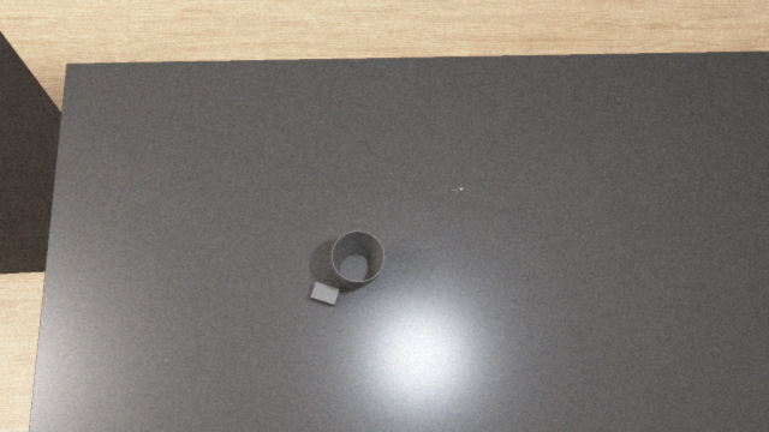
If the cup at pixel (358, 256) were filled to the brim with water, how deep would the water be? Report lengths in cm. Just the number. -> 8
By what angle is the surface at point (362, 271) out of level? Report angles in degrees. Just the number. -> 0
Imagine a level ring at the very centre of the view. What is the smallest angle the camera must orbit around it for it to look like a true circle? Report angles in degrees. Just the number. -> 21
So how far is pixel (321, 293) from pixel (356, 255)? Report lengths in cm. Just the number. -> 10
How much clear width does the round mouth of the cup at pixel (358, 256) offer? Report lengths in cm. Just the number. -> 9
